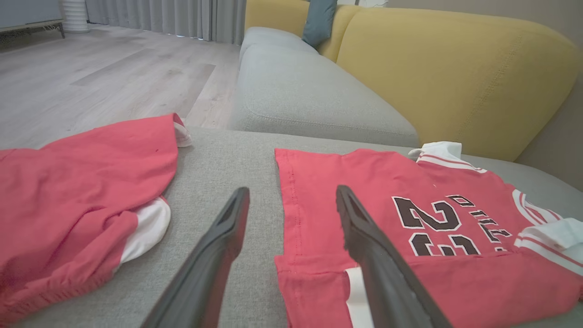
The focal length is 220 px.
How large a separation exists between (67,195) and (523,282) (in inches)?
16.93

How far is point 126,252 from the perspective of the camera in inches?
6.34

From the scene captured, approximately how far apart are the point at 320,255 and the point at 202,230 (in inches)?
4.40

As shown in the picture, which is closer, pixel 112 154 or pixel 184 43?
pixel 112 154

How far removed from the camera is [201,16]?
2.940m

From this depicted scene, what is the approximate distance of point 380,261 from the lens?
68mm

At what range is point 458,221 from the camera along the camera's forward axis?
263 mm

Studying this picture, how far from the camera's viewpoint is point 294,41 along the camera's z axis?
5.790ft

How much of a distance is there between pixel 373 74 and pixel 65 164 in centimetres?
111.6

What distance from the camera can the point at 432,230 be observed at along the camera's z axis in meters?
0.252

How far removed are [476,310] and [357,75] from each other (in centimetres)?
119.9

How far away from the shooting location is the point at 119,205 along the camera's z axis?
187 mm

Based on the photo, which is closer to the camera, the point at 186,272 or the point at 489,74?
the point at 186,272

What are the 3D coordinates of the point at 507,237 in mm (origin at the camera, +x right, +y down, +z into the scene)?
(267, 78, 264)

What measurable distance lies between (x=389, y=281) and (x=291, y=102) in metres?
0.591

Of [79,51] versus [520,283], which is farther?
[79,51]

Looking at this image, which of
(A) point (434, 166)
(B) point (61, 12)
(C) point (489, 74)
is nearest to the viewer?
(A) point (434, 166)

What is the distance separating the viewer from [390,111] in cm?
73.9

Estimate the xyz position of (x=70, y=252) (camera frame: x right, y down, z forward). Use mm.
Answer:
(-157, 56, 151)

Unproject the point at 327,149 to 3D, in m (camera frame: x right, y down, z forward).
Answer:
(0.064, -0.044, 0.394)

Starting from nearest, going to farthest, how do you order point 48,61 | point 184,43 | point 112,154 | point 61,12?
point 112,154 → point 48,61 → point 61,12 → point 184,43

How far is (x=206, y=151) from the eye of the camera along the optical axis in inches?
12.63

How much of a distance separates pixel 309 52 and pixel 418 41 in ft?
2.514
